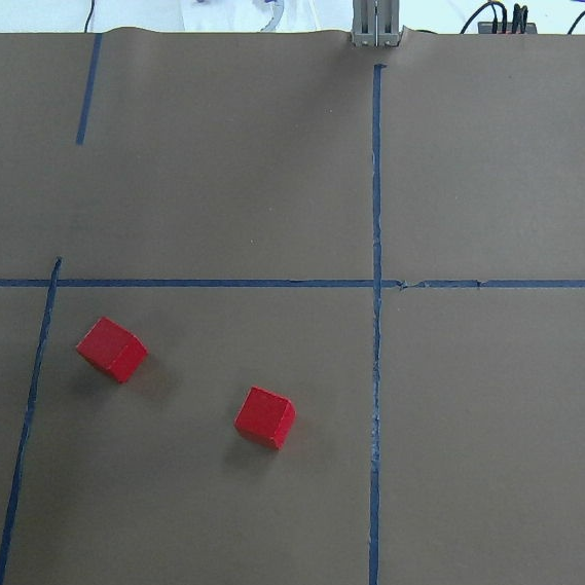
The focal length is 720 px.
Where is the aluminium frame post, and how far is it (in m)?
(375, 24), 0.994 m
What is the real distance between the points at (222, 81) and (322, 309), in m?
0.385
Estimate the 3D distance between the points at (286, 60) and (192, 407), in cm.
52.6
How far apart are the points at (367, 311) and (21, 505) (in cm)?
44.9
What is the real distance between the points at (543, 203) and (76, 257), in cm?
60.1
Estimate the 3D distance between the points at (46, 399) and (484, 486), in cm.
51.7
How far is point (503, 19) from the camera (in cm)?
113.1
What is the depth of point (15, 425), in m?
0.826
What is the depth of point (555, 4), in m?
1.206
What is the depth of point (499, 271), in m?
0.900
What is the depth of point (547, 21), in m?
1.186
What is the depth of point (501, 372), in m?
0.857
